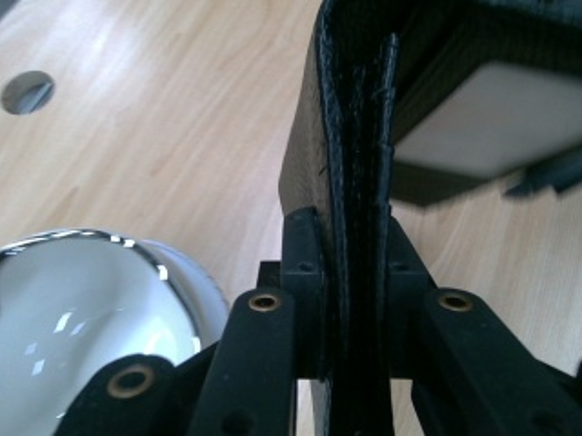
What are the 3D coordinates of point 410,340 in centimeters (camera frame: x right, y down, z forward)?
(2.4, 2.5, 7.8)

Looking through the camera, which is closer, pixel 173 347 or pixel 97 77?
pixel 173 347

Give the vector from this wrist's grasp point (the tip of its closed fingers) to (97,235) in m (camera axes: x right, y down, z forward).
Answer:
(-0.110, 0.001, 0.088)

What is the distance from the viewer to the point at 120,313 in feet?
0.87

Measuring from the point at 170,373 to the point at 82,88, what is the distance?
372 mm

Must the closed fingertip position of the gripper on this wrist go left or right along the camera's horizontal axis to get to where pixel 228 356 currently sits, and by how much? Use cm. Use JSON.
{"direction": "left", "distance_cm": 2.1}

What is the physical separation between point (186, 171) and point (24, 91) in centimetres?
18.3

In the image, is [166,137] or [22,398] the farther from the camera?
[166,137]

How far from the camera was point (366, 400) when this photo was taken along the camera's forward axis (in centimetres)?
7.8

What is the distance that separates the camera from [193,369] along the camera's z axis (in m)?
0.07

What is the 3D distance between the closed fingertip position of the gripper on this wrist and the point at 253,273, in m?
0.18

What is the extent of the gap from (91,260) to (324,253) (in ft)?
0.59

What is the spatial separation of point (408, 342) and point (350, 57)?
6.3 centimetres

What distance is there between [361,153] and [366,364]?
0.04 meters

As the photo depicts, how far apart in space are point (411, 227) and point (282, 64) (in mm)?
187

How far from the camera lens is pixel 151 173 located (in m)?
0.32

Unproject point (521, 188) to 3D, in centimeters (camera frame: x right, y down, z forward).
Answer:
(9.7, -1.3, 16.3)

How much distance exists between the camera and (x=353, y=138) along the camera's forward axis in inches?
3.37

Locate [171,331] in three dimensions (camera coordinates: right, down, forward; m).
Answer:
(-0.077, 0.073, 0.255)

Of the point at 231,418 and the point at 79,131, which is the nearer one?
the point at 231,418

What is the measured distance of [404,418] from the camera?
0.808 feet

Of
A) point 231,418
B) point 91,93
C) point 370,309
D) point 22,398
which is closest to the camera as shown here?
point 231,418

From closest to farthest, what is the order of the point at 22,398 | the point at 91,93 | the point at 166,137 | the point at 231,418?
the point at 231,418 → the point at 22,398 → the point at 166,137 → the point at 91,93

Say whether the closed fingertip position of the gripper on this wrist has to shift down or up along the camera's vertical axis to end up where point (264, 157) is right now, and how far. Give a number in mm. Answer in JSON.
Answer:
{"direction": "up", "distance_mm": 57}

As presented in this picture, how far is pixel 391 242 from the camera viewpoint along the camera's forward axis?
91 mm

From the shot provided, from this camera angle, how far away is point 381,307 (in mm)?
78

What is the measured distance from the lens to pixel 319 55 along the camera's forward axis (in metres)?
0.09
